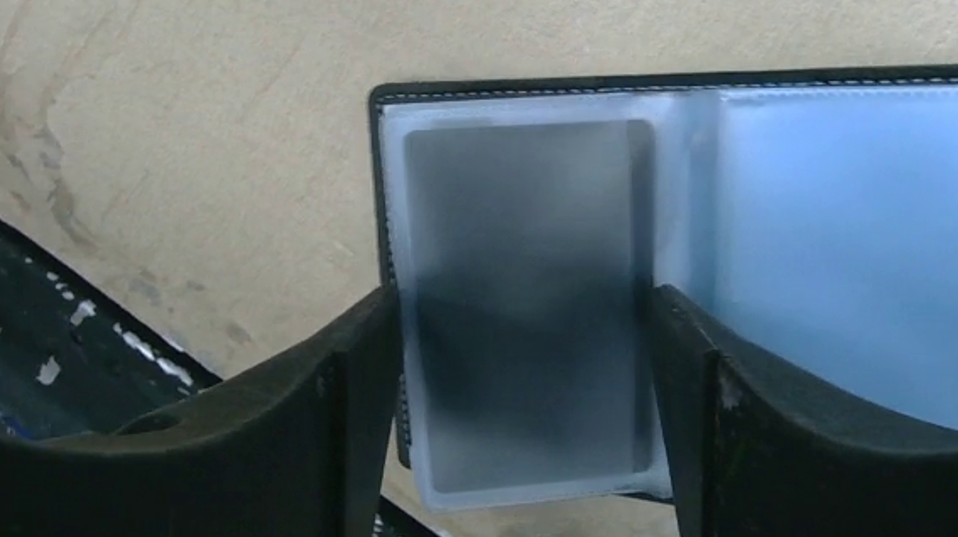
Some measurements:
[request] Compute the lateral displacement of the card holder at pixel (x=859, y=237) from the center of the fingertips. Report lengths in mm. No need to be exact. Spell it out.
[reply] right: sixty-seven millimetres
